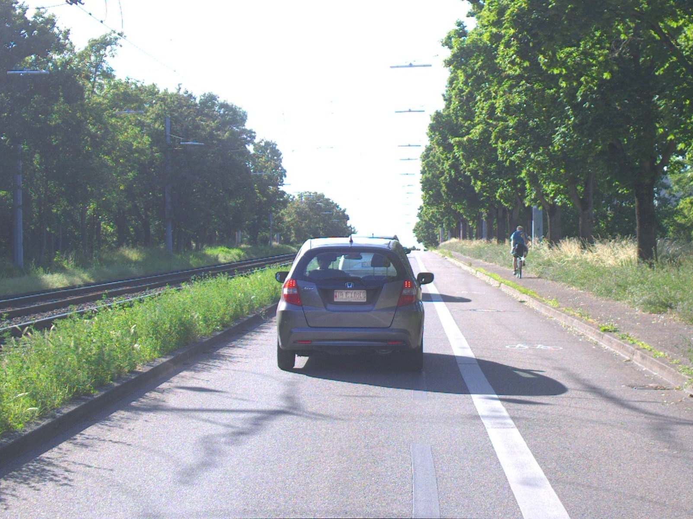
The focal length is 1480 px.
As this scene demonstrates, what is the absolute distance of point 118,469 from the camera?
32.4ft

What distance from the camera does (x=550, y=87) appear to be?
133 ft

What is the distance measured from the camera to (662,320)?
24.3 m

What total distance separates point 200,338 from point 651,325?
316 inches

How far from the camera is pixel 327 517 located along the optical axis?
808cm

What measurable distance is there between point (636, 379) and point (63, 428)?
7.58 meters

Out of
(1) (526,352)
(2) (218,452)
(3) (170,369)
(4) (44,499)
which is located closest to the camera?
(4) (44,499)

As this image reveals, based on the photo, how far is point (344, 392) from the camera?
48.2ft

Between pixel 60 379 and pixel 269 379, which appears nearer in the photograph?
pixel 60 379

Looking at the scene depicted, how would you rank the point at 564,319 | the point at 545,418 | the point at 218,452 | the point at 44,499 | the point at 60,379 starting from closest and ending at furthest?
1. the point at 44,499
2. the point at 218,452
3. the point at 60,379
4. the point at 545,418
5. the point at 564,319

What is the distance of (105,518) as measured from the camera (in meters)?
8.08

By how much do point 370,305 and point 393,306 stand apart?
0.84 ft

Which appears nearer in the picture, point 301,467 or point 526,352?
point 301,467

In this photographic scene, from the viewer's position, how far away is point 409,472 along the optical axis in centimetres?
974

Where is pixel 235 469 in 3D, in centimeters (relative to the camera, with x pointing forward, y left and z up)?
(982, 73, -138)

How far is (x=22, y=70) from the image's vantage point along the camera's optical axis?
64504mm

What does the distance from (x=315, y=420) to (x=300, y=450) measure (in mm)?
1763

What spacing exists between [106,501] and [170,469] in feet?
3.33

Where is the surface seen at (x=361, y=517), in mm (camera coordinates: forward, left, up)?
(8151, -80, -1407)

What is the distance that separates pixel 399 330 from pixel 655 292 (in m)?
14.3

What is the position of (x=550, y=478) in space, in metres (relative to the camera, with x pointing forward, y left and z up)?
(9.48, -1.30, -1.39)

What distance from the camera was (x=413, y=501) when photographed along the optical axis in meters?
8.72
